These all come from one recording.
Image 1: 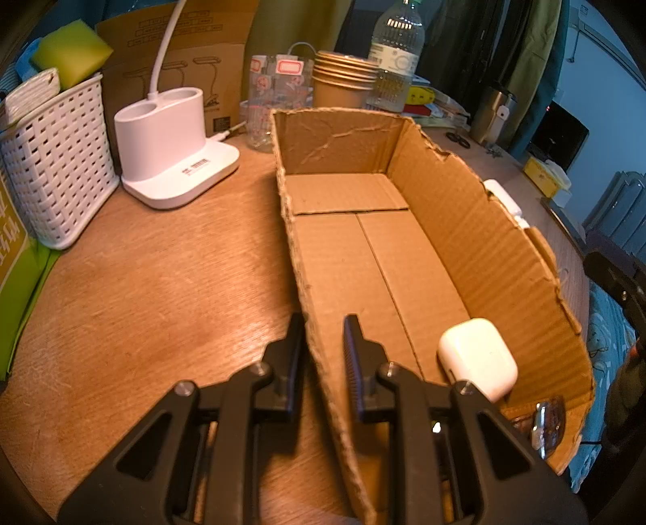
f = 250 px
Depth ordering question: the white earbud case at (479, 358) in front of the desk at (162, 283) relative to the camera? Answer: Yes
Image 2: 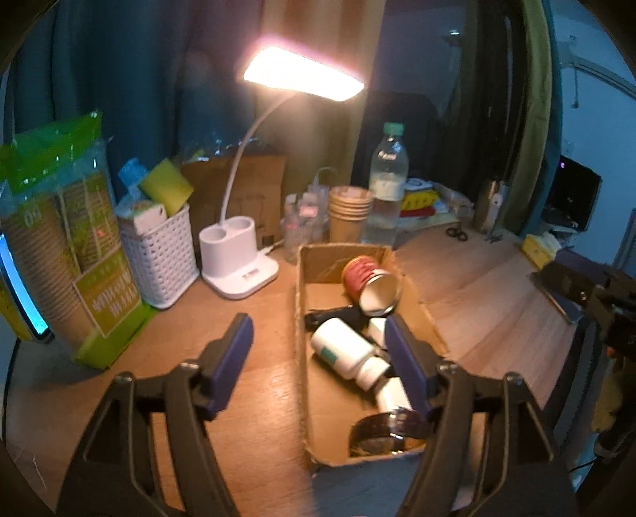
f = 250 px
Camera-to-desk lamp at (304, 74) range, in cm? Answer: Estimated at 16.5 centimeters.
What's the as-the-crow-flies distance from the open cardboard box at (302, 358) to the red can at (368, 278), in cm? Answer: Around 11.4 centimeters, point to point.
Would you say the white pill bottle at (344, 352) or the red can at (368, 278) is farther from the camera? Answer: The red can is further away.
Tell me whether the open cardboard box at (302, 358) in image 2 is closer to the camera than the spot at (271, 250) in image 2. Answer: Yes
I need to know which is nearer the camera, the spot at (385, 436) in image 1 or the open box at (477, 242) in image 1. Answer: The nearer one is the spot at (385, 436) in image 1.
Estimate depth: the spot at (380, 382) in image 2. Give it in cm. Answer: It's 21.0 centimeters away.
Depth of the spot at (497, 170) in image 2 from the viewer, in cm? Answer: Looks like 92.5 centimeters.
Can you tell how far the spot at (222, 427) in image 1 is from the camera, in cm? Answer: It's about 5.1 centimeters away.
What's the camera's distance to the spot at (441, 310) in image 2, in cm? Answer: 32.3 centimeters.
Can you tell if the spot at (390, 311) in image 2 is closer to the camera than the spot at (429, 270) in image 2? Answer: Yes
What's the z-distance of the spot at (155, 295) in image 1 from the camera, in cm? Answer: About 12.3 centimeters from the camera.
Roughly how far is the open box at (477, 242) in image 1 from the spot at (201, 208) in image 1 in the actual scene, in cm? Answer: Around 20.1 centimeters, point to point.
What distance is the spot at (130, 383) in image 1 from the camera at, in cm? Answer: The camera is 8.8 centimeters from the spot at (130, 383) in image 1.
